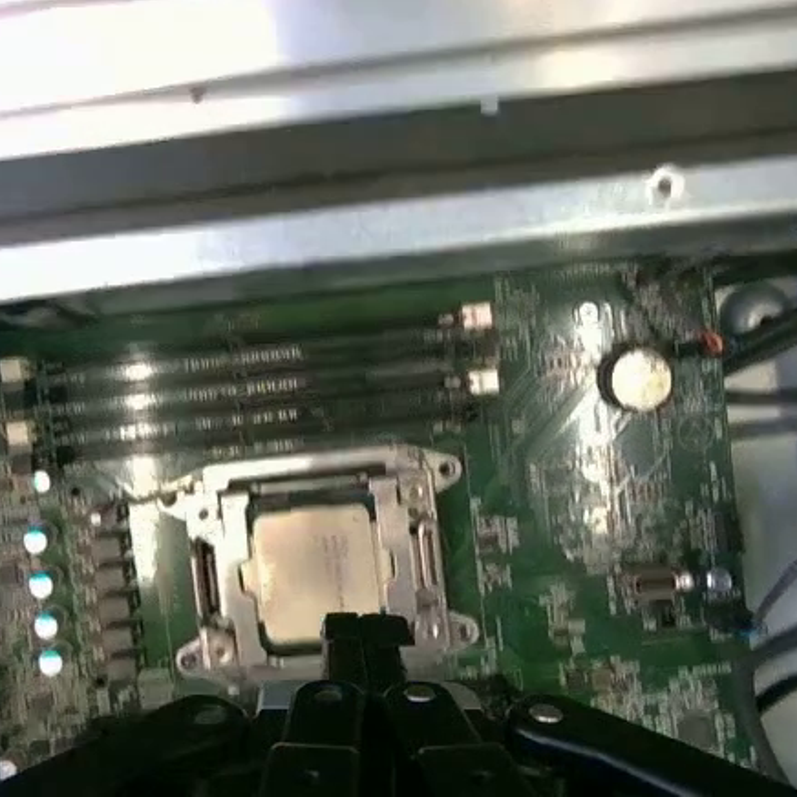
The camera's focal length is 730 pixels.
Should the camera swing right or left to carry the coin battery at [631, 379] away from the centre of the view?
a) left b) right
a
If this photo were turned upside down, would the coin battery at [631, 379] show up to the left or right of the cpu?
a) left b) right
a
Suppose the picture is drawn on a screen starting at its bottom row. Which shows up first, the cpu or the coin battery at [631, 379]?
a) the coin battery b) the cpu
b
